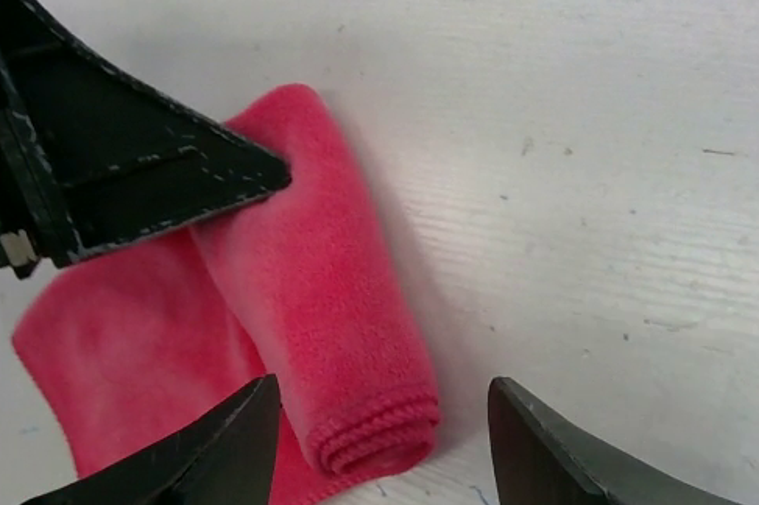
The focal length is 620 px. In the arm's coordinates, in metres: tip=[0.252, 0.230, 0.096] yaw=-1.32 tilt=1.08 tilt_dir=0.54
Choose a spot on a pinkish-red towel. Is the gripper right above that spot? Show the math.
Pinkish-red towel: at (145, 332)
Spot straight below the gripper: (491, 393)
Gap right in the image ≈ -0.155 m
Gap up in the image ≈ 0.027 m
Image right, in the arm's axes = (cos(yaw), sin(yaw)) = (cos(-1.32), sin(-1.32)) = (0.248, -0.969)
Image up, in the arm's axes = (-sin(yaw), cos(yaw)) = (0.969, 0.248)
Move = gap right · image right + gap up · image up = -0.155 · (0.248, -0.969) + 0.027 · (0.969, 0.248) = (-0.012, 0.157) m
Target = tip + move = (0.252, 0.230) + (-0.012, 0.157) = (0.240, 0.387) m
Length of the move = √((-0.012)² + 0.157²) = 0.157 m
Lined up (within 0.02 m)? 0.157 ≥ 0.02, so no
